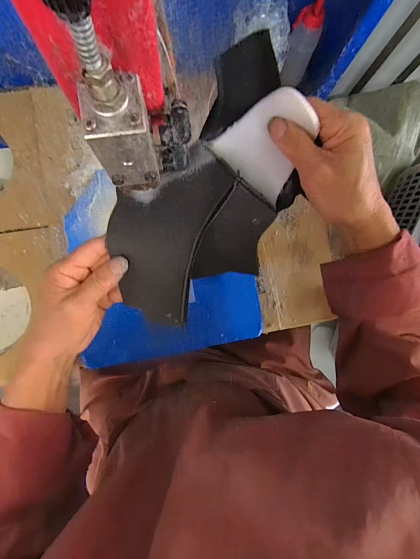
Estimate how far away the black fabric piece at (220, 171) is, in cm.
24.2
